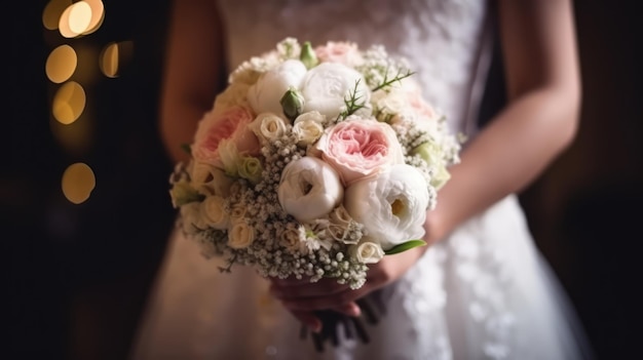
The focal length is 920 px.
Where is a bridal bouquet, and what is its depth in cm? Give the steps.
Location: (313, 163)
Opposite edges: (180, 212), (441, 116)
Size in pixels = √((441 − 180)² + (212 − 116)²) = 278 px
Physical size ≈ 25.0 cm
Depth = focal length × physical size ÷ size in pixels = 920 × 25.0 ÷ 278 = 82.7 cm
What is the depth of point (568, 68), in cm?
103.9
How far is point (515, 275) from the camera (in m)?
1.095
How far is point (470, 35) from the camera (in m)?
1.086
